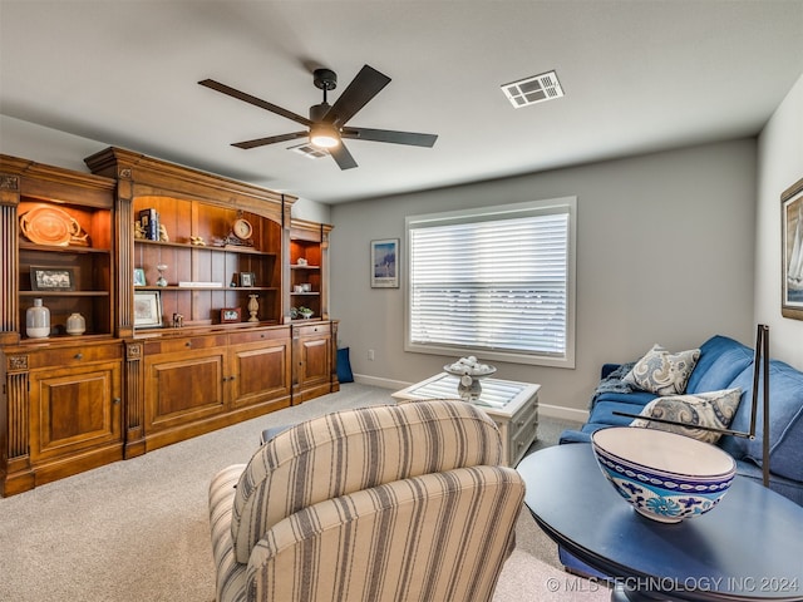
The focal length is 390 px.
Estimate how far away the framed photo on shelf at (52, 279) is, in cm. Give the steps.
Edges: (30, 278), (75, 279)
Actual size ≈ 33.2 cm
Size in pixels = √((75 - 30)² + (279 - 278)²) = 45 px
Distance from the camera = focal length × actual size / size in pixels = 390 × 33.2 / 45 = 287.7 cm
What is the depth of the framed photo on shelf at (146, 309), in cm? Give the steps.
Edges: (147, 290), (147, 328)
Actual size ≈ 34.4 cm
Size in pixels = 328 - 290 = 38 px
Distance from the camera = focal length × actual size / size in pixels = 390 × 34.4 / 38 = 353.1 cm
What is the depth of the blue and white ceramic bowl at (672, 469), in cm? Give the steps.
Edges: (590, 441), (735, 476)
Actual size ≈ 34.5 cm
Size in pixels = √((735 - 590)² + (476 - 441)²) = 149 px
Distance from the camera = focal length × actual size / size in pixels = 390 × 34.5 / 149 = 90.3 cm
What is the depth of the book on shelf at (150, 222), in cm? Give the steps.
Edges: (148, 208), (152, 240)
Actual size ≈ 28.3 cm
Size in pixels = √((152 - 148)² + (240 - 208)²) = 32 px
Distance from the camera = focal length × actual size / size in pixels = 390 × 28.3 / 32 = 344.9 cm
